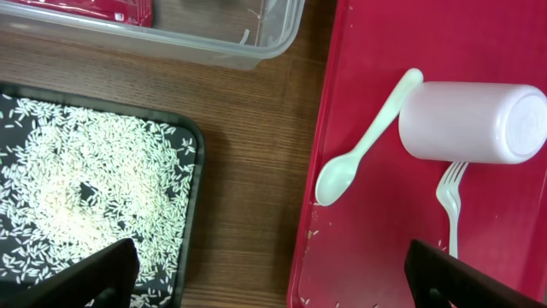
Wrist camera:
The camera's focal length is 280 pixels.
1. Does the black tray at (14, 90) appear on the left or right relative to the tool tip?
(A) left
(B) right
A
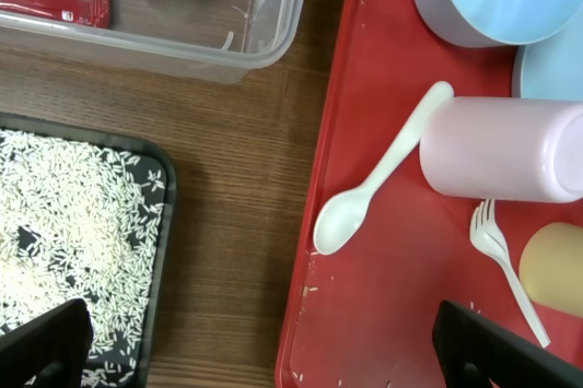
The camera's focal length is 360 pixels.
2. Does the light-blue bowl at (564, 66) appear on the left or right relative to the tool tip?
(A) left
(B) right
B
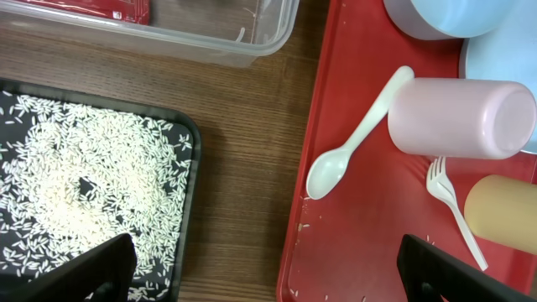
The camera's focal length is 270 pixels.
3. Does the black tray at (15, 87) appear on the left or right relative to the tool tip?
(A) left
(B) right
A
